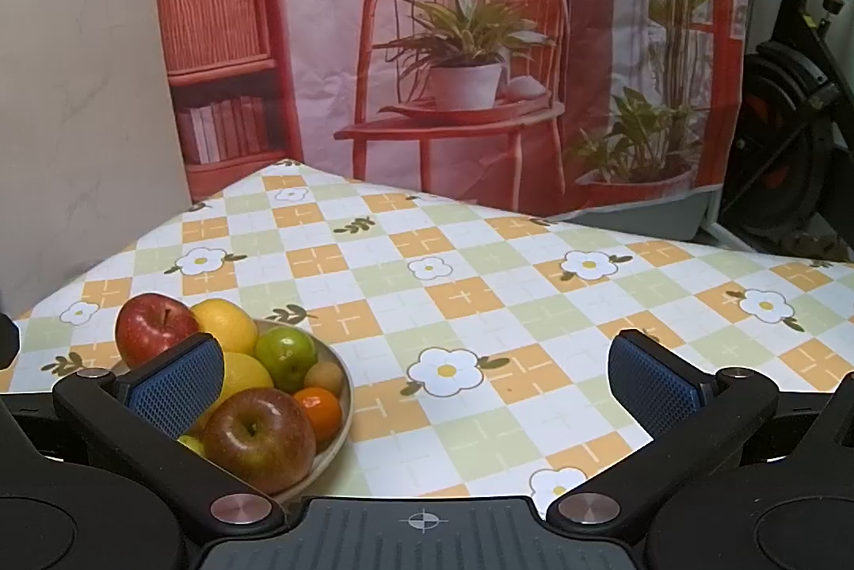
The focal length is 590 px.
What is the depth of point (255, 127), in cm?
99.2
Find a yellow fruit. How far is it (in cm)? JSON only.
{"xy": [221, 316], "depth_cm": 41.2}
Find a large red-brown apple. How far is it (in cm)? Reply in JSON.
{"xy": [150, 323], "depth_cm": 35.6}
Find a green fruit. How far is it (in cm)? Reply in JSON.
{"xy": [287, 353], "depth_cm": 39.5}
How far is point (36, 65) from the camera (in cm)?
108.9
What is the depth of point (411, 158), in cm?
111.6
